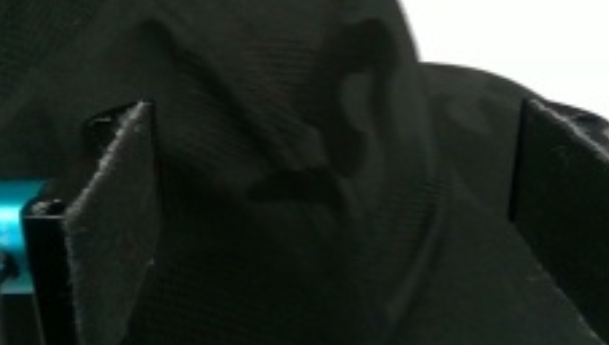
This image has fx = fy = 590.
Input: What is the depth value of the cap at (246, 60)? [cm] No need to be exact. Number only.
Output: 12
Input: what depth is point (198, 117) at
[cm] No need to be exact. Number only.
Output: 12
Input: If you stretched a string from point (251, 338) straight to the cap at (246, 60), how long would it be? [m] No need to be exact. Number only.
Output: 0.06
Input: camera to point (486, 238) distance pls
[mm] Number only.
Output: 207
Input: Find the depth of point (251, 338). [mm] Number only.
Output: 137
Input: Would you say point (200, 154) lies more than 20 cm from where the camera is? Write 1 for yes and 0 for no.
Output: 0
